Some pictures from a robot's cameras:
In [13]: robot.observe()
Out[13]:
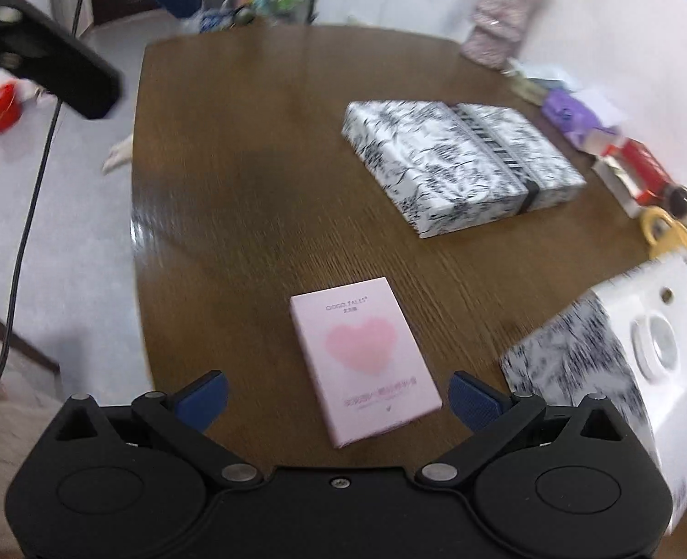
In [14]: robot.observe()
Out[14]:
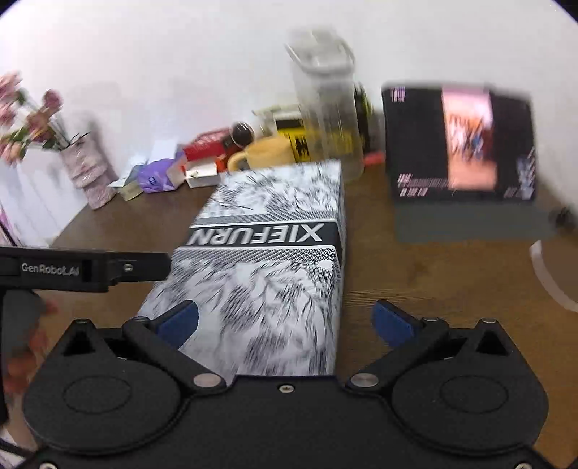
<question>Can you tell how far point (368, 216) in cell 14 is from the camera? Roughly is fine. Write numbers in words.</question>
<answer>three hundred sixteen millimetres</answer>
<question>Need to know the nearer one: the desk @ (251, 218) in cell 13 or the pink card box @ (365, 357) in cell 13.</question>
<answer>the pink card box</answer>
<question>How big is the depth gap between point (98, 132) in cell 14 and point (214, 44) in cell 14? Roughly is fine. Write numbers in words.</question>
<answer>one hundred fifty millimetres</answer>
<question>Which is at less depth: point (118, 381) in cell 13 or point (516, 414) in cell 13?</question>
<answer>point (516, 414) in cell 13</answer>
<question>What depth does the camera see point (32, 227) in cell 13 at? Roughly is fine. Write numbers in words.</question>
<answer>nine hundred forty-four millimetres</answer>
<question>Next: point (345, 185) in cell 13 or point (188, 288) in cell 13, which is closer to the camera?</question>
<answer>point (188, 288) in cell 13</answer>
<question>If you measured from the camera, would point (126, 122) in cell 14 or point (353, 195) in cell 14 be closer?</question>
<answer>point (353, 195) in cell 14</answer>
